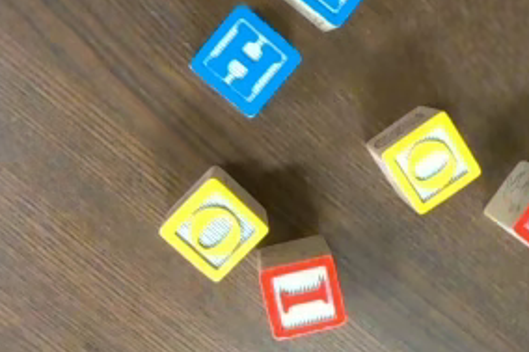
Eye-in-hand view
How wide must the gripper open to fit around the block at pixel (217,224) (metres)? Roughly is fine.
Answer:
Around 0.03 m.
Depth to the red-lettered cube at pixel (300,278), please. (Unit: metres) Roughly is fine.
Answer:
Around 0.24 m.
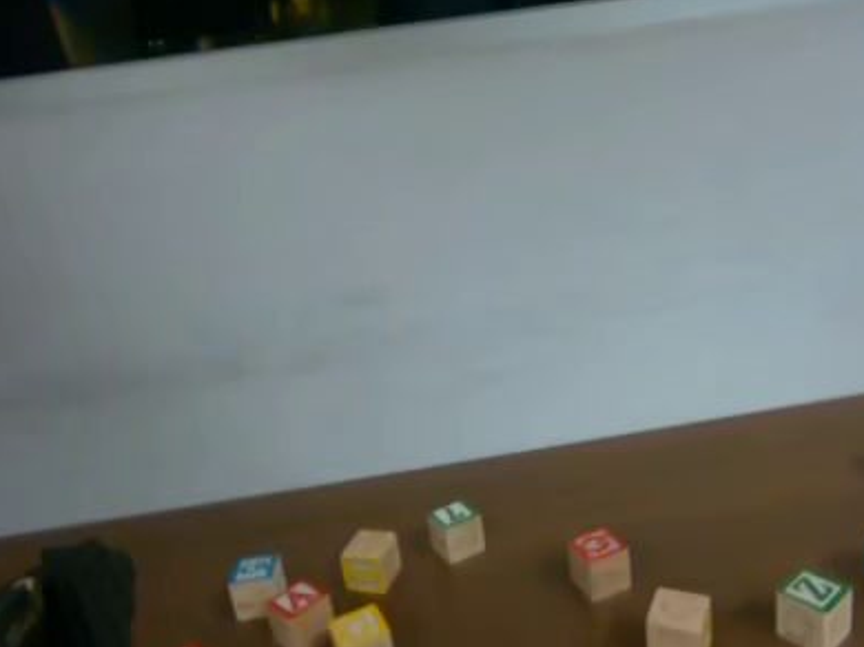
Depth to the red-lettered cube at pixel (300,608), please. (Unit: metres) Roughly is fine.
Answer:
Around 0.45 m.
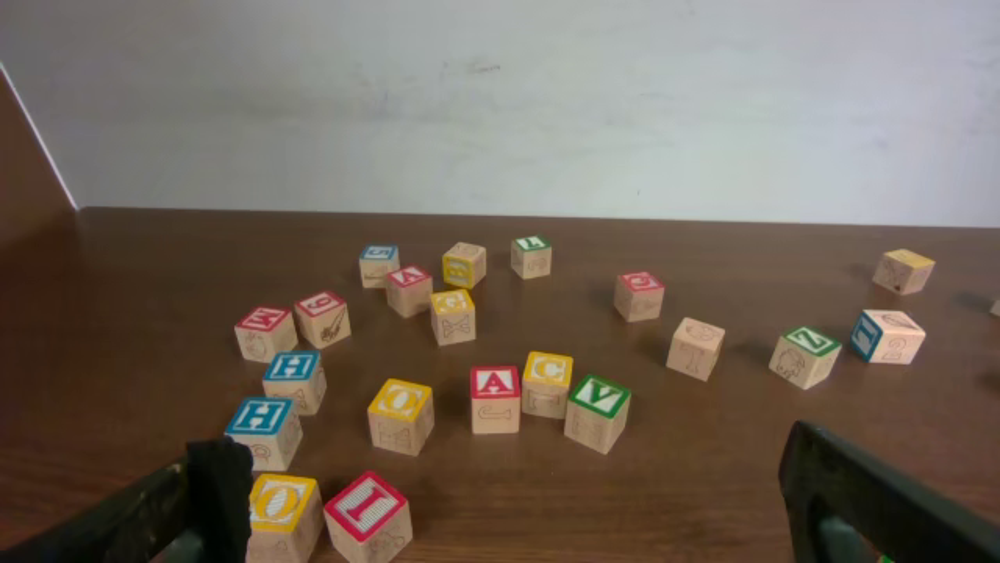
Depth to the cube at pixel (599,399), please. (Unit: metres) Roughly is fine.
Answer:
Around 0.31 m.
